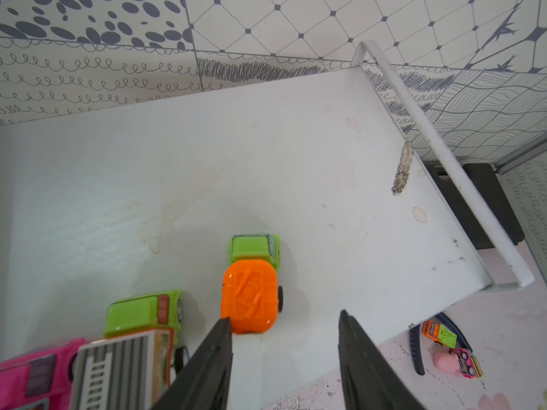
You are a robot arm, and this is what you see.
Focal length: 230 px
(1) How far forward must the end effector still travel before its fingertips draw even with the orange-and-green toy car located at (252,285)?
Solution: ~0.013 m
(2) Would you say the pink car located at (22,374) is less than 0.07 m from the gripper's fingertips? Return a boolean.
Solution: false
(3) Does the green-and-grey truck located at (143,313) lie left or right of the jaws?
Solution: left
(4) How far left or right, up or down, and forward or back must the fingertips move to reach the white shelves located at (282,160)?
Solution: left: 0.003 m, then up: 0.036 m, then forward: 0.101 m
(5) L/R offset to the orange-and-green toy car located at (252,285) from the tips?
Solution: left: 0.015 m
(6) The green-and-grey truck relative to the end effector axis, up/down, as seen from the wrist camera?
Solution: up: 0.004 m
